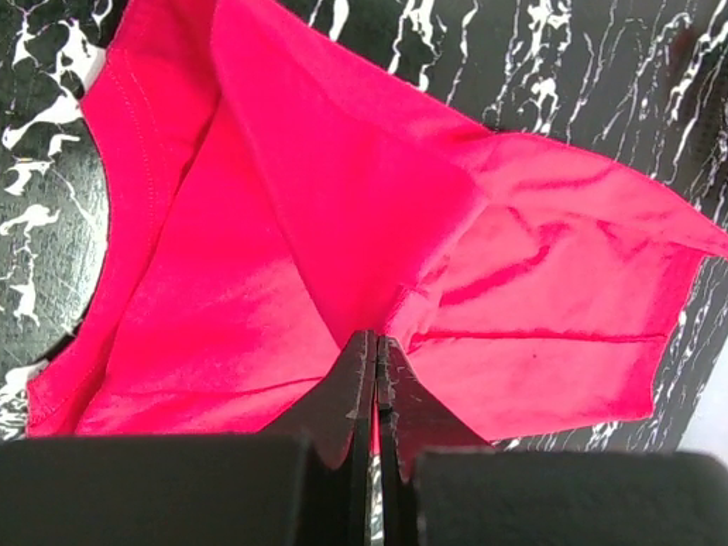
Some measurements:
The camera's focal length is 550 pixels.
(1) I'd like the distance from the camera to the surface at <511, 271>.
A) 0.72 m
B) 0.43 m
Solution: B) 0.43 m
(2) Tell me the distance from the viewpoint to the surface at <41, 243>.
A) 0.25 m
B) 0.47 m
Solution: A) 0.25 m
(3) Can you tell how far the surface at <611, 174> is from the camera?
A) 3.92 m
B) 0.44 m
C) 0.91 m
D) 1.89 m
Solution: B) 0.44 m
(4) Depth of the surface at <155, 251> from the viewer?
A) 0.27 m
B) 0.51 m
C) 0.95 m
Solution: A) 0.27 m
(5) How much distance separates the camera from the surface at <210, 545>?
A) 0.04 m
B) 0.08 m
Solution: A) 0.04 m
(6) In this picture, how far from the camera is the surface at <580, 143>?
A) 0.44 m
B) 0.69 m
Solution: A) 0.44 m
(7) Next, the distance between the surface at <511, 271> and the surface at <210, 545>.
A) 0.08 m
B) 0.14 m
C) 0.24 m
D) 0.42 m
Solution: D) 0.42 m
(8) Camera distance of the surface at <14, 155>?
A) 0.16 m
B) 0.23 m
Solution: B) 0.23 m
